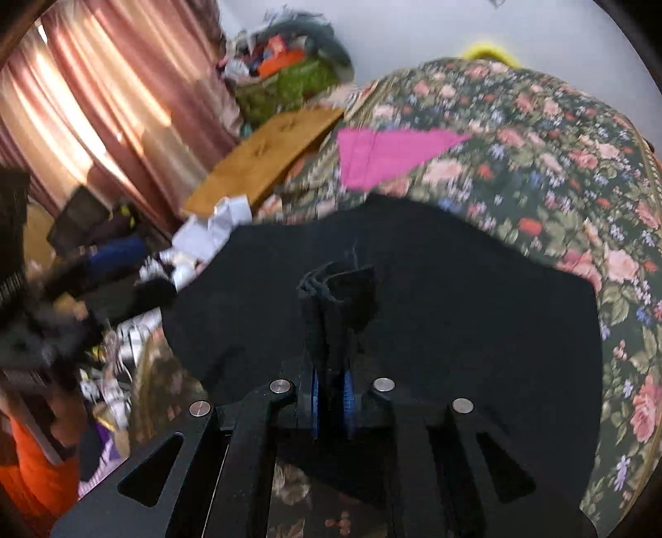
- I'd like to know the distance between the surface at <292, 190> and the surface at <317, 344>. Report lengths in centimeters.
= 38.4
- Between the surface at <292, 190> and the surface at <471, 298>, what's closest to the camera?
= surface at <471, 298>
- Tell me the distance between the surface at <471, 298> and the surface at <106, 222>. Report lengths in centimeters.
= 150.3
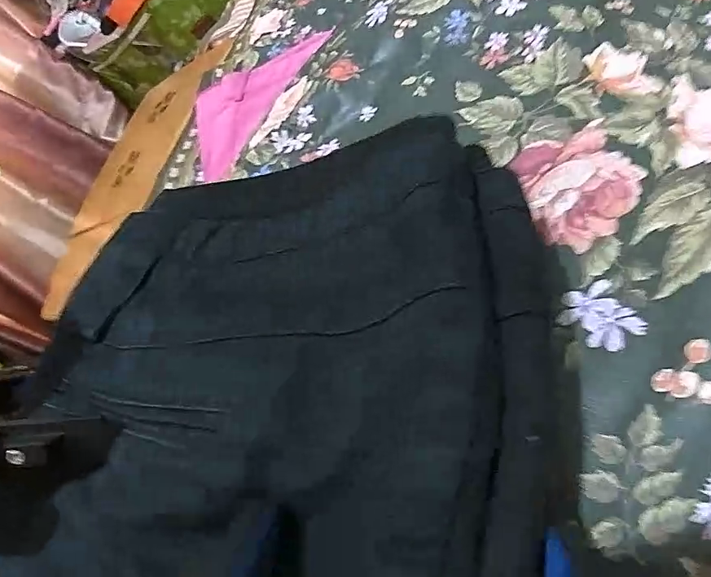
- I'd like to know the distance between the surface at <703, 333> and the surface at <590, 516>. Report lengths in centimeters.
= 5.7
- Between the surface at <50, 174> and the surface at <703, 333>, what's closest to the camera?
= surface at <703, 333>
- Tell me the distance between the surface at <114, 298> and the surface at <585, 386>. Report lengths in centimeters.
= 18.4
